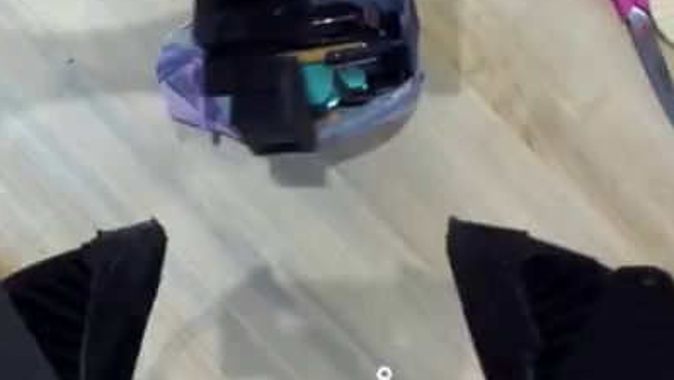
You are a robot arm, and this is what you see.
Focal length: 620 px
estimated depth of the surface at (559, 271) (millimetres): 152
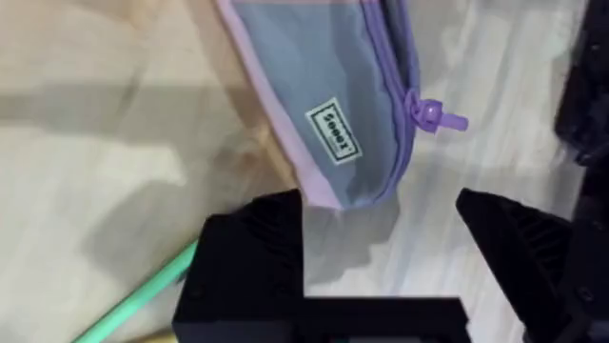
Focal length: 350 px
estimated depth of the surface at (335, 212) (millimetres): 276
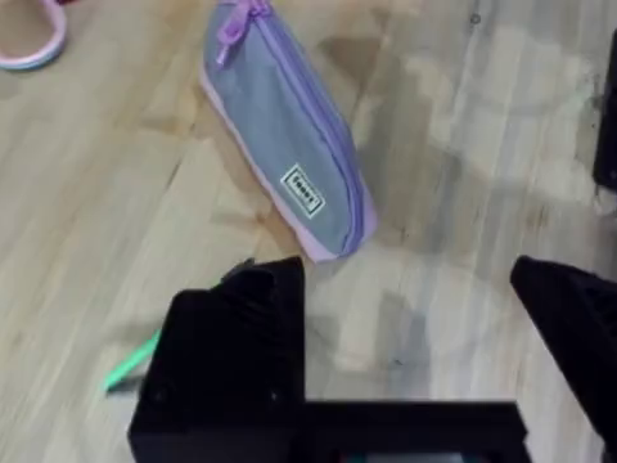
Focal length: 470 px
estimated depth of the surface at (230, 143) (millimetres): 427
